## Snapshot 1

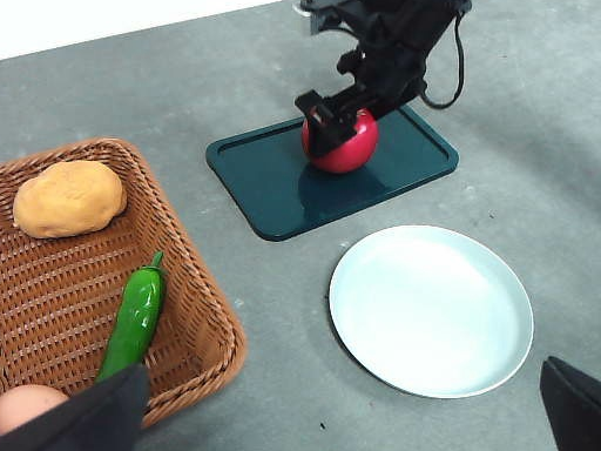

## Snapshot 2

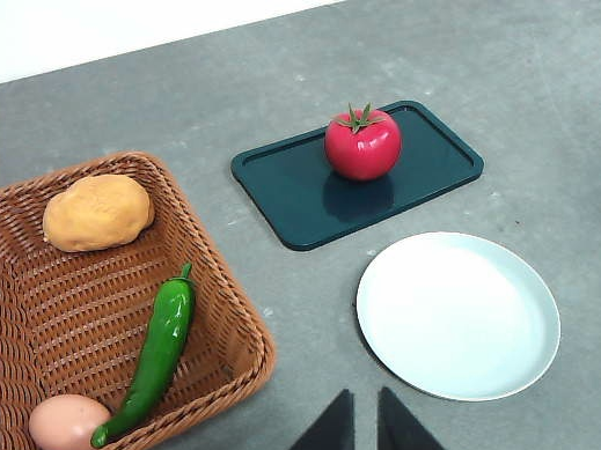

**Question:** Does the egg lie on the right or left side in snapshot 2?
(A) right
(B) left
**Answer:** (B) left

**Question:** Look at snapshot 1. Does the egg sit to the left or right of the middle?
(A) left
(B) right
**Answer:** (A) left

